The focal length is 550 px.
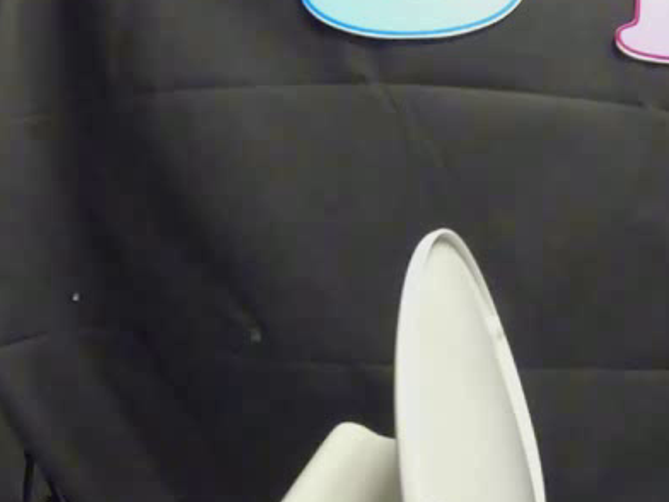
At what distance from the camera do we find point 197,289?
31.23 inches

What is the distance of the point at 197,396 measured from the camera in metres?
0.84

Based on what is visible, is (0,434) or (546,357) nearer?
(546,357)

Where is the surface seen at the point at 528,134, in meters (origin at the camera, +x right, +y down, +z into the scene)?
(0.229, -0.171, 0.633)

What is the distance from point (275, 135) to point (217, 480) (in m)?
0.67

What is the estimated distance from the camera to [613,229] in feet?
2.08

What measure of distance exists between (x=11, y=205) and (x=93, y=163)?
0.21 meters

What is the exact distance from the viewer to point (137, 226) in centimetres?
79.7

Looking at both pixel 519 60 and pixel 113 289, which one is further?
pixel 113 289

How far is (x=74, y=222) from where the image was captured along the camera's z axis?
84.0cm

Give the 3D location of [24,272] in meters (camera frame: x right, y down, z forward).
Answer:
(-0.568, 0.020, 0.880)

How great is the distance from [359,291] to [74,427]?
0.68 metres

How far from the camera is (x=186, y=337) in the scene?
0.82 meters

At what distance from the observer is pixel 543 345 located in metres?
0.69

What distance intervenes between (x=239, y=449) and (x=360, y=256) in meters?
0.44

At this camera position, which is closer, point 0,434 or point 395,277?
point 395,277

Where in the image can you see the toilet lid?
(459,386)

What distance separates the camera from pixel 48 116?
2.625 ft
